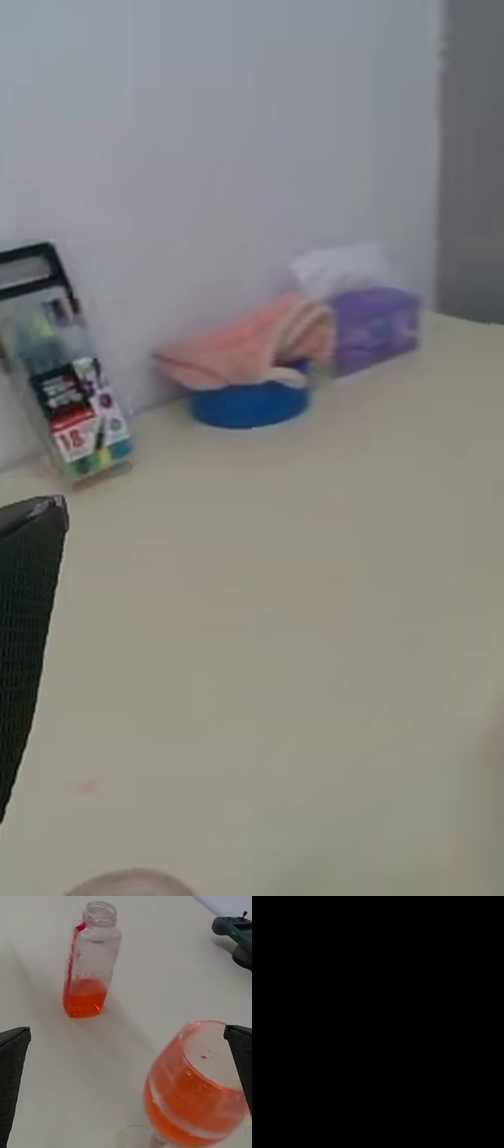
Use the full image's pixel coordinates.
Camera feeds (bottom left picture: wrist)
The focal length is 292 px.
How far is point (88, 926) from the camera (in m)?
0.319
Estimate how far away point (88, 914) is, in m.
0.314
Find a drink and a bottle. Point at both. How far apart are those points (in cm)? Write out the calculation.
Drink: at (191, 1100), depth: about 16.7 cm
Bottle: at (88, 967), depth: about 34.6 cm
Difference across the image: about 12.1 cm
Depth difference = 34.6 - 16.7 = 17.9 cm
Total distance = sqrt(difference across the image^2 + depth difference^2) = sqrt(12.1^2 + 17.9^2) = 21.6 cm
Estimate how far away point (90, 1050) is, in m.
0.368
